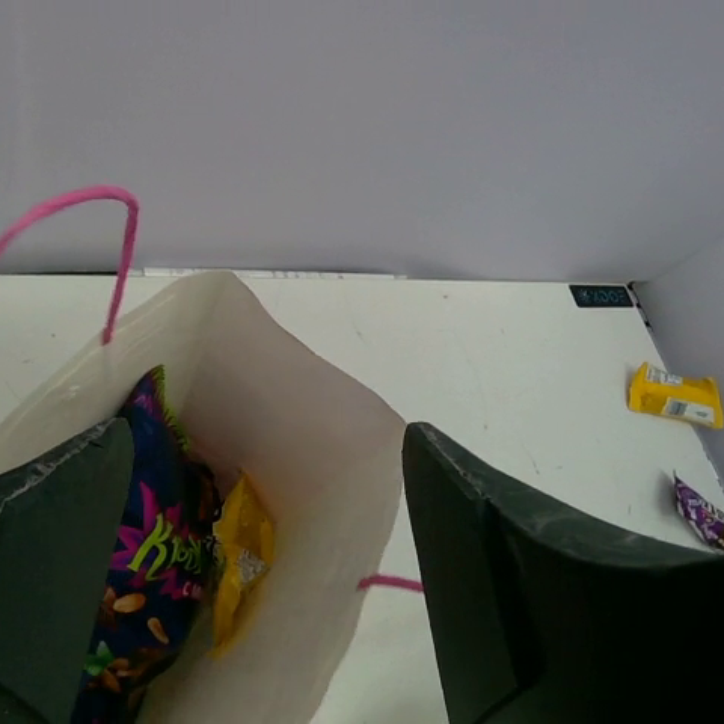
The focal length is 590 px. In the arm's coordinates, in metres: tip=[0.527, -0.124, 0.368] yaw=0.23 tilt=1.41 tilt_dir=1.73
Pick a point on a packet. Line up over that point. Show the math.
Packet: pixel (162, 566)
Spot straight below the gripper: (129, 578)
Gap right in the image ~ 0.018 m
Gap up in the image ~ 0.009 m
Image right, in the arm's axes = (cos(yaw), sin(yaw)) = (cos(0.23), sin(0.23)) = (0.974, 0.228)
Image up, in the arm's axes = (-sin(yaw), cos(yaw)) = (-0.228, 0.974)
Move = gap right * image right + gap up * image up = 0.018 * (0.974, 0.228) + 0.009 * (-0.228, 0.974) = (0.015, 0.013) m
Target = tip + move = (0.527, -0.124) + (0.015, 0.013) = (0.542, -0.111) m
Length of the move = sqrt(0.015**2 + 0.013**2) = 0.01985 m
Lined up before moving (within 0.02 m)? 0.01985 < 0.02, so yes
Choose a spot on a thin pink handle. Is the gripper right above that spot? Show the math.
Thin pink handle: pixel (50, 207)
Spot straight below the gripper: (129, 578)
Gap right in the image ~ -0.093 m
Gap up in the image ~ 0.266 m
Image right, in the arm's axes = (cos(yaw), sin(yaw)) = (cos(0.23), sin(0.23)) = (0.974, 0.228)
Image up, in the arm's axes = (-sin(yaw), cos(yaw)) = (-0.228, 0.974)
Move = gap right * image right + gap up * image up = -0.093 * (0.974, 0.228) + 0.266 * (-0.228, 0.974) = (-0.151, 0.238) m
Target = tip + move = (0.527, -0.124) + (-0.151, 0.238) = (0.376, 0.114) m
Length of the move = sqrt((-0.151)**2 + 0.238**2) = 0.282 m
Lined up (within 0.02 m)? 0.282 >= 0.02, so no
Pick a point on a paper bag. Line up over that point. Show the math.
Paper bag: pixel (258, 403)
Spot straight below the gripper: (129, 578)
Gap right in the image ~ 0.046 m
Gap up in the image ~ 0.081 m
Image right, in the arm's axes = (cos(yaw), sin(yaw)) = (cos(0.23), sin(0.23)) = (0.974, 0.228)
Image up, in the arm's axes = (-sin(yaw), cos(yaw)) = (-0.228, 0.974)
Move = gap right * image right + gap up * image up = 0.046 * (0.974, 0.228) + 0.081 * (-0.228, 0.974) = (0.026, 0.089) m
Target = tip + move = (0.527, -0.124) + (0.026, 0.089) = (0.553, -0.035) m
Length of the move = sqrt(0.026**2 + 0.089**2) = 0.093 m
Lined up before moving (within 0.02 m)? 0.093 >= 0.02, so no
